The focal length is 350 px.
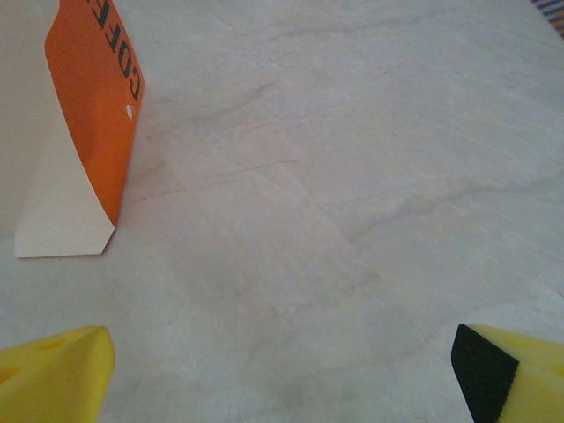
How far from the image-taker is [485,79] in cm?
25.3

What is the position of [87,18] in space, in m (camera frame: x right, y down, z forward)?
(-0.090, -0.092, 0.163)

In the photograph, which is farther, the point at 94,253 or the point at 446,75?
the point at 446,75

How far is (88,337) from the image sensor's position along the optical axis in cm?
8.3

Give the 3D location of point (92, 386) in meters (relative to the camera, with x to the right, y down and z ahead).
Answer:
(-0.046, 0.043, 0.084)

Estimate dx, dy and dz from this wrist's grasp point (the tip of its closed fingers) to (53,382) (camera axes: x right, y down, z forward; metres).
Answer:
(-0.048, 0.000, -0.022)

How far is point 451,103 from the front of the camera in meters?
0.239

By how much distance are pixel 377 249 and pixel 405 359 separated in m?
0.055

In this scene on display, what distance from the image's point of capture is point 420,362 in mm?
158

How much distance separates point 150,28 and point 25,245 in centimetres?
19.0

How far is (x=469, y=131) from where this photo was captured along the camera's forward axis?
0.227 m

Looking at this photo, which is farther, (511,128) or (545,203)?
(511,128)

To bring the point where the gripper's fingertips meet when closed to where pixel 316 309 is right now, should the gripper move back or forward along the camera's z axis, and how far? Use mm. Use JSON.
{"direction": "forward", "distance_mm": 75}

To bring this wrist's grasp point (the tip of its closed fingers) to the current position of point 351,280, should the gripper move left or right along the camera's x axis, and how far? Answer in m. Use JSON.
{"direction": "right", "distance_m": 0.036}

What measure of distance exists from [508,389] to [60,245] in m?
0.195

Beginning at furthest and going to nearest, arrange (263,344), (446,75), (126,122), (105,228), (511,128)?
(446,75), (511,128), (126,122), (105,228), (263,344)

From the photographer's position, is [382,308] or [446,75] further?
[446,75]

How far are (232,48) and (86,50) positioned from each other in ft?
0.411

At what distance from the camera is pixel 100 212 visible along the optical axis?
7.36 inches

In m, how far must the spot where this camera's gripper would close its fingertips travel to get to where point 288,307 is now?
0.076

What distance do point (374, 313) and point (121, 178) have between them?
154mm

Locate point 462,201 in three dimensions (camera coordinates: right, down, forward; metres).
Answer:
(0.107, -0.007, 0.201)

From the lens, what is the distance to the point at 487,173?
0.211 m

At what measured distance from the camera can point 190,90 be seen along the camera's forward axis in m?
0.239

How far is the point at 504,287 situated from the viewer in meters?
0.176

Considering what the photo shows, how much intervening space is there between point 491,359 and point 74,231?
189mm

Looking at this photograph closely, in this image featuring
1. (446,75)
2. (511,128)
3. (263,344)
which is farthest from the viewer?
(446,75)
